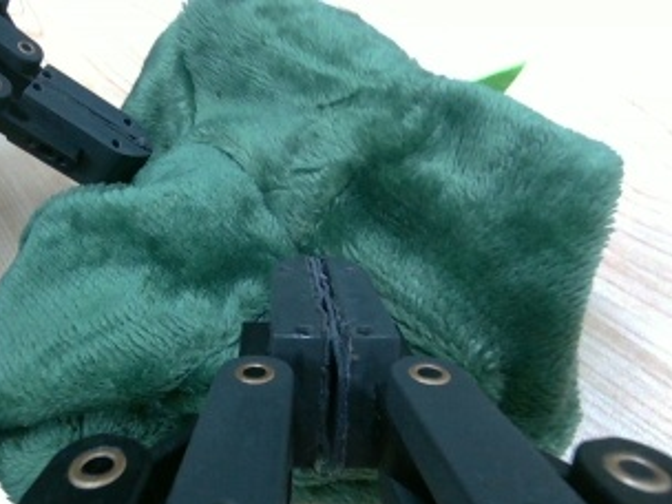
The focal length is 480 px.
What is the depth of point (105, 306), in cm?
11.5
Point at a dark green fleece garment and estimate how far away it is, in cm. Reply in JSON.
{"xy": [334, 153], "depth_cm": 12.5}
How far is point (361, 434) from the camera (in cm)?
7.7
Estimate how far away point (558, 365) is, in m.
0.092
